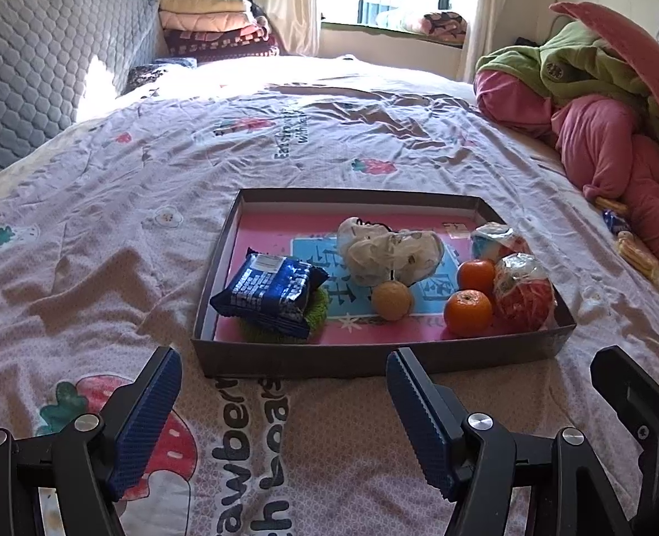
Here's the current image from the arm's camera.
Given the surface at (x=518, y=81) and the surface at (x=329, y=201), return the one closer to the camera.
surface at (x=329, y=201)
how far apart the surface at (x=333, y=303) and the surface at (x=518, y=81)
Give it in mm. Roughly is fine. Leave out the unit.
980
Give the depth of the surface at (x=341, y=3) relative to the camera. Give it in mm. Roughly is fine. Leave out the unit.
2660
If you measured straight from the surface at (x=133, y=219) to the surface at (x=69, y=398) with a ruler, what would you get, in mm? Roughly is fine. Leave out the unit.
229
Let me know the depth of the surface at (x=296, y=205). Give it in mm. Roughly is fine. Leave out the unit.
394
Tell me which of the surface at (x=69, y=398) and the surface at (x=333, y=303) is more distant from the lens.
surface at (x=333, y=303)
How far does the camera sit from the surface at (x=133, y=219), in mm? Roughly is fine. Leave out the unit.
342
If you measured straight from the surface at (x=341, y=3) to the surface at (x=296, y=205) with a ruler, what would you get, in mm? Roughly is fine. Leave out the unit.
3389
